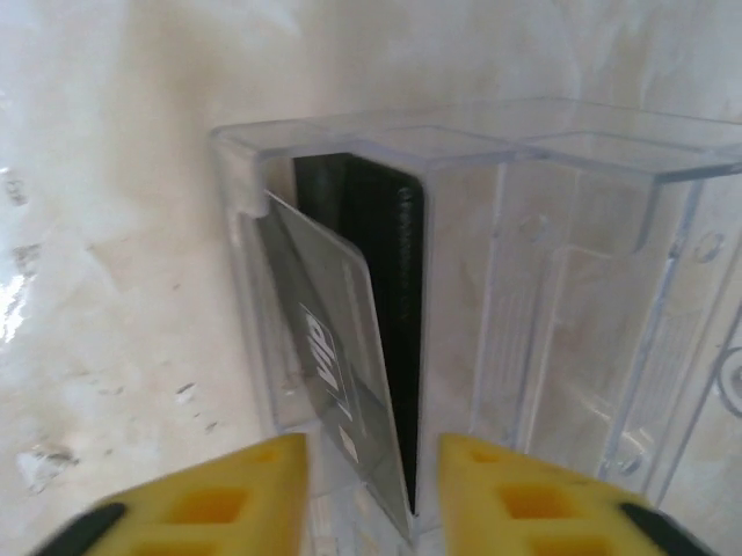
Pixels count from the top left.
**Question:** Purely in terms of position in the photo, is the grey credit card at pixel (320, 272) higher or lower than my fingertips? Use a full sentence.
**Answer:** The grey credit card at pixel (320, 272) is higher in the photo.

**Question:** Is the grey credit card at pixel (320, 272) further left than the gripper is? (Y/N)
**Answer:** Y.

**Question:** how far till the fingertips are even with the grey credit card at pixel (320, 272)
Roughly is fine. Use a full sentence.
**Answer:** Looking down the gripper's axis, the fingertips are behind the grey credit card at pixel (320, 272) by 2 centimetres.

